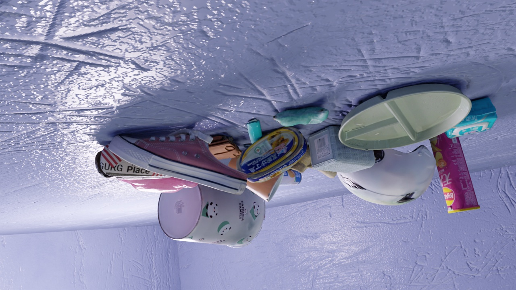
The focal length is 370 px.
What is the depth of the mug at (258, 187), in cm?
87.6
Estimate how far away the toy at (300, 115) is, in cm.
63.0
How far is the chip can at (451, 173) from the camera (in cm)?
93.3
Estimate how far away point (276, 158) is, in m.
0.715
